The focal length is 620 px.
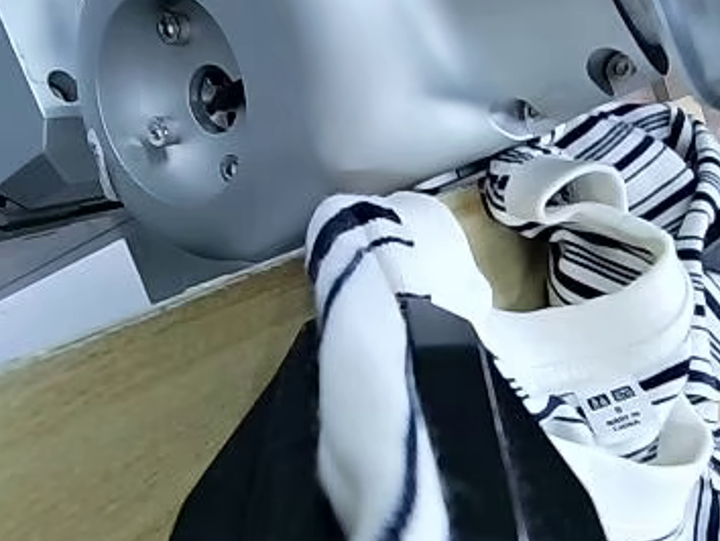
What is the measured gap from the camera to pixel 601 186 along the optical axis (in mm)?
162

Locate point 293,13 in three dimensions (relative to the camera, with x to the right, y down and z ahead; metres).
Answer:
(-0.011, -0.044, 0.107)

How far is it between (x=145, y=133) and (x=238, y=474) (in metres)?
0.092

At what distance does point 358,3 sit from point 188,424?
7.4cm

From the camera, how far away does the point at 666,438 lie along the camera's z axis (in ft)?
0.464

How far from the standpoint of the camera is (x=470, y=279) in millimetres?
116

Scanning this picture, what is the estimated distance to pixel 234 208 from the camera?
0.432ft

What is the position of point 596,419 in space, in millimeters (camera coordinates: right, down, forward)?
(54, 34, 138)

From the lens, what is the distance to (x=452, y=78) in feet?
0.372

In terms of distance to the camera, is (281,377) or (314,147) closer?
(281,377)

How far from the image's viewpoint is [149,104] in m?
0.138

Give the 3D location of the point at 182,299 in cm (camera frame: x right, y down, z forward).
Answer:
(-2.5, 0.4, 9.0)

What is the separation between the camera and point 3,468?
0.069 m

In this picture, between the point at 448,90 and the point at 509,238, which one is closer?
the point at 448,90

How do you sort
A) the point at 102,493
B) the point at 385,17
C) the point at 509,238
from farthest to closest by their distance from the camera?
1. the point at 509,238
2. the point at 385,17
3. the point at 102,493

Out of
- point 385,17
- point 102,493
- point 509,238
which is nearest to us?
point 102,493

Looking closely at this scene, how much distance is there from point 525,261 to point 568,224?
0.015 m

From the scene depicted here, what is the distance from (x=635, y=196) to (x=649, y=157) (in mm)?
15

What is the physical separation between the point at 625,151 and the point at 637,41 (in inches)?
3.88

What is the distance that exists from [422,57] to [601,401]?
0.086 metres

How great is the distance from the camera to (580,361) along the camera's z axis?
0.136 m

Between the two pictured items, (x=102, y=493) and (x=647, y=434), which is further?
(x=647, y=434)

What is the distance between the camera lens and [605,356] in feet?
0.447
